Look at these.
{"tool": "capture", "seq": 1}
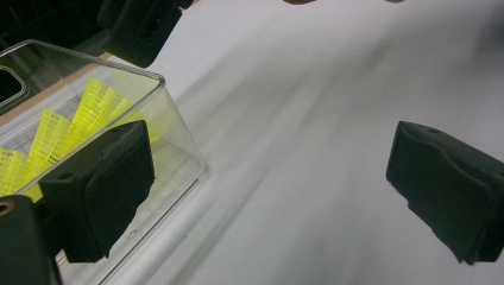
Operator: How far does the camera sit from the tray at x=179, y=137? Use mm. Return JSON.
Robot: {"result_mm": 159}
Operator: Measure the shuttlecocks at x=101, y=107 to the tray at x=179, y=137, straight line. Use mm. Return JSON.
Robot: {"result_mm": 65}
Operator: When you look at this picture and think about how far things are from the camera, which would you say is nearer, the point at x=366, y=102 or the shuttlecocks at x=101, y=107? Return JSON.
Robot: {"result": "shuttlecocks at x=101, y=107"}
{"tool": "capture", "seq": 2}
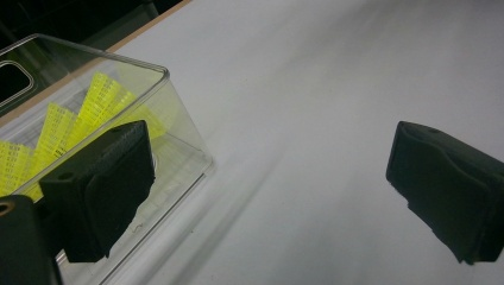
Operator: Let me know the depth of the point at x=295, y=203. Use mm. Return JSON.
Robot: {"result_mm": 154}
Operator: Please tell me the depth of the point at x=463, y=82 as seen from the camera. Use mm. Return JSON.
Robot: {"result_mm": 186}
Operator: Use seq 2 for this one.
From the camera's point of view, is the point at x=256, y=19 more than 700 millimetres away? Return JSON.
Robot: {"result": false}
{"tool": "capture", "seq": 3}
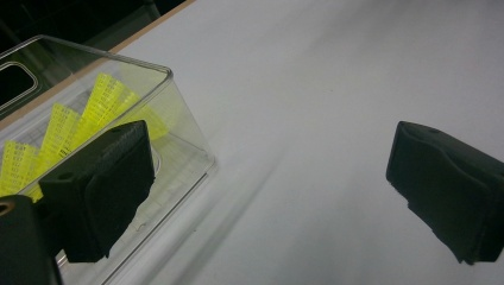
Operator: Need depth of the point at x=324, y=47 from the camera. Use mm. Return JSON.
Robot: {"result_mm": 263}
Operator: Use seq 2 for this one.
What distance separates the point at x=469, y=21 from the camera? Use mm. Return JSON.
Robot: {"result_mm": 234}
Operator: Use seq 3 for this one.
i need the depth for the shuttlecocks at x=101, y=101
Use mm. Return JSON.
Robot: {"result_mm": 180}
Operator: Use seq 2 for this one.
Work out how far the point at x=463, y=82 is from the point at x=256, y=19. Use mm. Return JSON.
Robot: {"result_mm": 255}
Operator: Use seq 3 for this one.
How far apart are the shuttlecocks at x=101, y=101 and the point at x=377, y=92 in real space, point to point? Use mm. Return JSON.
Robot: {"result_mm": 205}
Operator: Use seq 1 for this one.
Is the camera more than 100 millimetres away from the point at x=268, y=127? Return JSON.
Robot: {"result": true}
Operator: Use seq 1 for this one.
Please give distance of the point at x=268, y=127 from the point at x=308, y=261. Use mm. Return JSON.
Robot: {"result_mm": 108}
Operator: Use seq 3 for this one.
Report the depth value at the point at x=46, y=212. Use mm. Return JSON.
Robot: {"result_mm": 61}
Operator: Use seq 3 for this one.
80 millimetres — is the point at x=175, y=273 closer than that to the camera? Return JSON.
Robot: {"result": false}
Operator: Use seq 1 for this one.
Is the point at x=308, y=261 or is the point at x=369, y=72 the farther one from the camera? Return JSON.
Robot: {"result": "point at x=369, y=72"}
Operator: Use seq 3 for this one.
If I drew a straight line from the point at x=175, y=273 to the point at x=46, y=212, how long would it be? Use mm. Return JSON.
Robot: {"result_mm": 101}
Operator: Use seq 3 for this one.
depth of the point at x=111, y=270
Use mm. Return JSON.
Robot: {"result_mm": 150}
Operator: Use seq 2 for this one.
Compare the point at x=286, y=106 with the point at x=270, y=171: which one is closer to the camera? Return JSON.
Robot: {"result": "point at x=270, y=171"}
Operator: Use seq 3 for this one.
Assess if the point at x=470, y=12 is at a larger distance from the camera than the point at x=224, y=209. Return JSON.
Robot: {"result": true}
